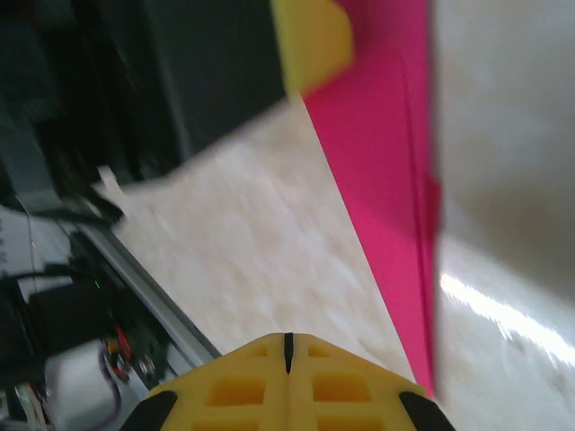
[request] How far must the arm move sideways so the gripper is aligned with the rail at pixel (136, 278)?
[reply] My estimate is 136 millimeters left.
[request] How should the jaws travel relative to themselves to get to the paper at pixel (391, 180)?
[reply] Shift 40 millimeters right, 27 millimeters up and 60 millimeters forward.
[request] tcp to the rail at pixel (136, 278) along the approach axis, how far
[reply] The rail at pixel (136, 278) is 194 millimeters ahead.
